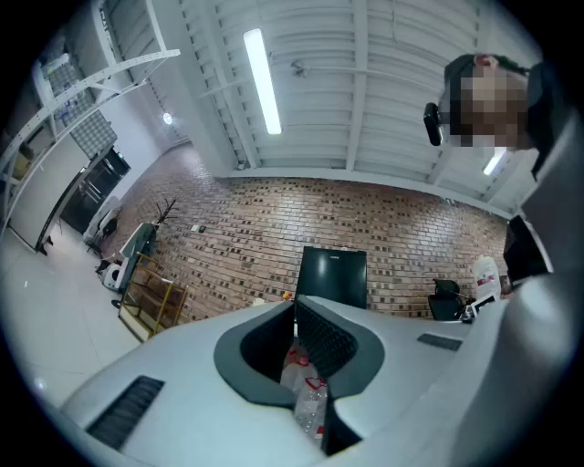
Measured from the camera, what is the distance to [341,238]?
4.452ft

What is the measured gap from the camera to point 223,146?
1892 millimetres

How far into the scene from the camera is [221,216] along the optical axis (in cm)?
169.4

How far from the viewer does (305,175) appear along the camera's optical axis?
6.328 feet

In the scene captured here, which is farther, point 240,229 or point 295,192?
point 295,192

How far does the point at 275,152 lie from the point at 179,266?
218.4 cm

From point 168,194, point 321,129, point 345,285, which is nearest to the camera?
point 345,285

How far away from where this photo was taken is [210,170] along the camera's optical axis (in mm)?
2136

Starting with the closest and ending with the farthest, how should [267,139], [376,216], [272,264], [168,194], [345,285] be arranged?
[345,285]
[272,264]
[376,216]
[267,139]
[168,194]

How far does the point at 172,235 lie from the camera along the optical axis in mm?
1630

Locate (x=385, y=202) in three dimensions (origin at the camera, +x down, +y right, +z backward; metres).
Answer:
(-0.379, 1.163, -1.541)

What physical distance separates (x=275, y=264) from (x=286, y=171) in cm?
144.7

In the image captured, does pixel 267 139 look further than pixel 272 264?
Yes

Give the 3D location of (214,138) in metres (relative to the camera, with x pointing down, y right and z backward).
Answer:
(-1.432, -1.201, -1.695)

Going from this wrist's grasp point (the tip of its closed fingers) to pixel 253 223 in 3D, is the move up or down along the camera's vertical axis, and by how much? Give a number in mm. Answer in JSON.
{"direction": "up", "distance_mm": 146}

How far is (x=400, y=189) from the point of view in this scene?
163.8cm

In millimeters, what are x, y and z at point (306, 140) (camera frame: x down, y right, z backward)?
(-1376, 186, -1834)

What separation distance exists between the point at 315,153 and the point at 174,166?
3.961 meters

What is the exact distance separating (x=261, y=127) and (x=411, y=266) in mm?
2616

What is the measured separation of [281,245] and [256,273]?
36.3 cm

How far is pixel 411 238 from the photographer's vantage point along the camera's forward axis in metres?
1.250

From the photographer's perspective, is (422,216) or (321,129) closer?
(422,216)

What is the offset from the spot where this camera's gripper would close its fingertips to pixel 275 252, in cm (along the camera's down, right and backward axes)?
(15.0, -19.3, -124.6)

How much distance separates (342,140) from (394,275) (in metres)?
1.870

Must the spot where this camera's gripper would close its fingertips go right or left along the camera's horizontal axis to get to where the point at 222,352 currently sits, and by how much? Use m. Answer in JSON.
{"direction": "left", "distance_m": 0.041}

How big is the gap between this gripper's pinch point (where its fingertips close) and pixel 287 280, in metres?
1.157

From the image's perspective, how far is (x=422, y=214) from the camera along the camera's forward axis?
1.385 m
